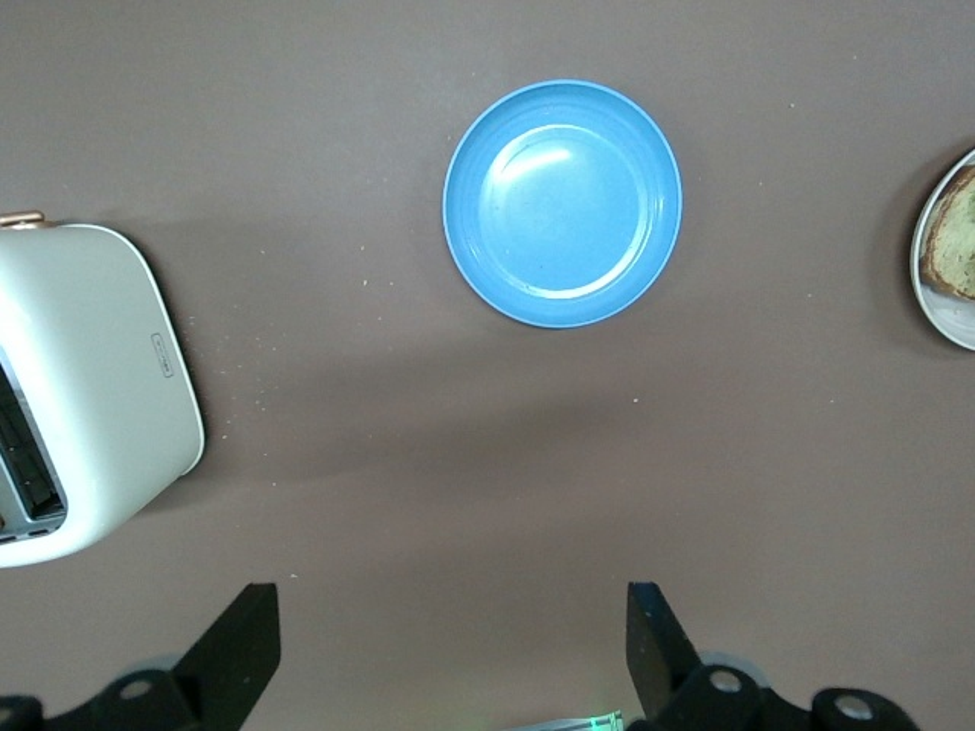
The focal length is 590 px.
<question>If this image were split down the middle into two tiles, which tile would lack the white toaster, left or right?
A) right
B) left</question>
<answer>A)</answer>
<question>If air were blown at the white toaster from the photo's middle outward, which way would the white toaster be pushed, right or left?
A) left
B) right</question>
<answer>A)</answer>
